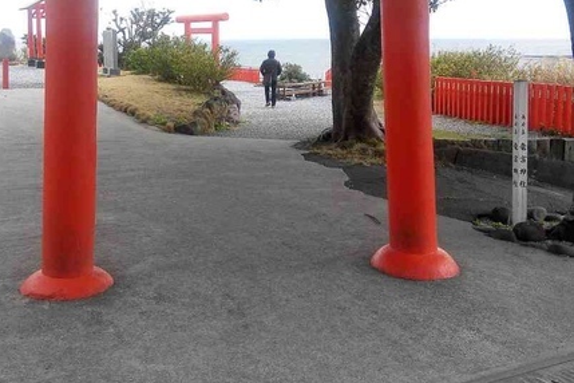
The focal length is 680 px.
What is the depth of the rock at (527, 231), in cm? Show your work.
Endpoints: (512, 230), (545, 230)
Real span ≈ 29.6 cm
Span in pixels = 545 − 512 = 33 px
Distance = focal length × real span / span in pixels = 680 × 29.6 / 33 = 609.9 cm
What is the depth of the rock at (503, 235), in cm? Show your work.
Endpoints: (490, 233), (515, 237)
Real span ≈ 22.6 cm
Span in pixels = √((515 − 490)² + (237 − 233)²) = 25 px
Distance = focal length × real span / span in pixels = 680 × 22.6 / 25 = 614.7 cm
